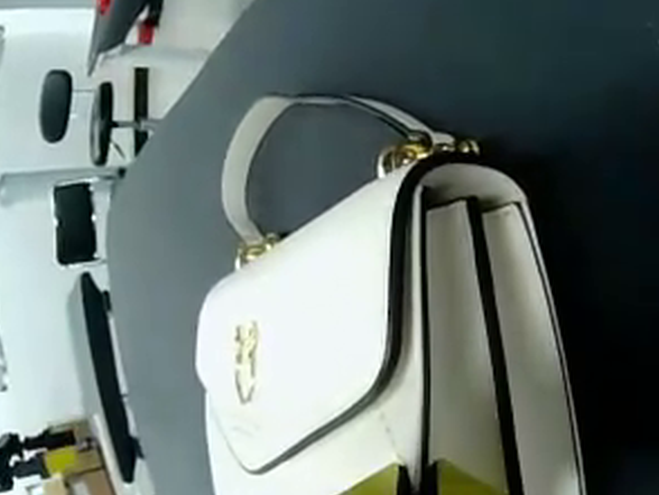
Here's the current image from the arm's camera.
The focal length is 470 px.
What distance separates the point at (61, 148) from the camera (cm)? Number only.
283.1

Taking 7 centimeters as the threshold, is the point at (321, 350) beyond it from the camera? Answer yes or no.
Yes.

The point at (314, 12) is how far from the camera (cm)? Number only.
24.5

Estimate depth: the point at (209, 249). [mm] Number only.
378

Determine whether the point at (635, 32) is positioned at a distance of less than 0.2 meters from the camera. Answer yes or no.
Yes.

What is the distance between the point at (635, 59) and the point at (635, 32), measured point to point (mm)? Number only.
9

